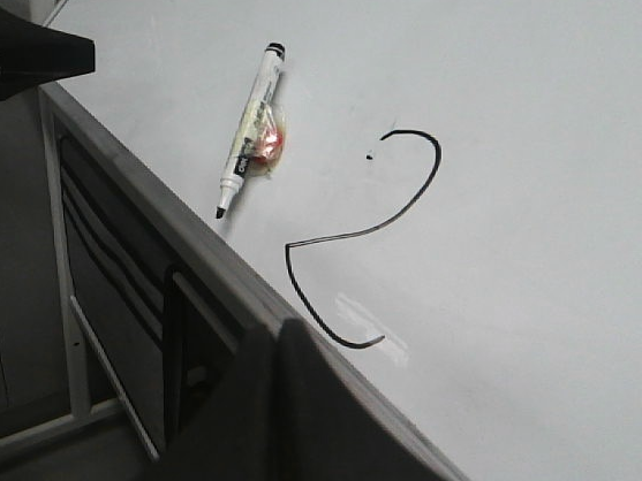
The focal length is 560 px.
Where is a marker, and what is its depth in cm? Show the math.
Position in the image: (264, 85)
Endpoints: (220, 217), (278, 44)
Size in pixels = √((278 − 220)² + (217 − 44)²) = 182 px
Physical size ≈ 13.2 cm
Depth = focal length × physical size ÷ size in pixels = 560 × 13.2 ÷ 182 = 40.6 cm
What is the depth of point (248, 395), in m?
0.084
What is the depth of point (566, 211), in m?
0.255
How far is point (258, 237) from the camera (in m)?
0.362
